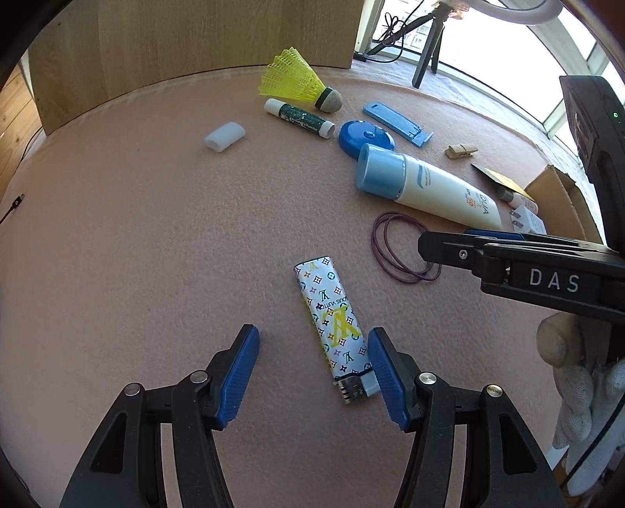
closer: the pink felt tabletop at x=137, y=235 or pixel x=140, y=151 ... the pink felt tabletop at x=137, y=235
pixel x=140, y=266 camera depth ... 12.6 cm
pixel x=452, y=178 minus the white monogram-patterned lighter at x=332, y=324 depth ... 3.6 cm
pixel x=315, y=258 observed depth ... 14.6 cm
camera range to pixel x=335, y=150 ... 18.6 cm
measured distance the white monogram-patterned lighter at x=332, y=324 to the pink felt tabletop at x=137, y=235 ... 14.3 cm
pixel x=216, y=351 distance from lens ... 11.7 cm
